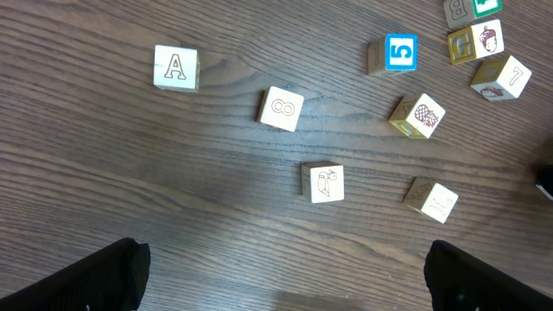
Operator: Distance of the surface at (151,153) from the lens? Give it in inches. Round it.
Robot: 9in
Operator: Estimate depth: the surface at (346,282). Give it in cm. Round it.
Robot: 29cm
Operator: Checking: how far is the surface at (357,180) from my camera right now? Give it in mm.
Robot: 278mm
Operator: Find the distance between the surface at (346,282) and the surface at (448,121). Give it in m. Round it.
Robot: 0.20m
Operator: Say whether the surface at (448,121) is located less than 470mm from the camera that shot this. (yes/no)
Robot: yes
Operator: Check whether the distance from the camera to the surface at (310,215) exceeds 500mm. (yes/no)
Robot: no
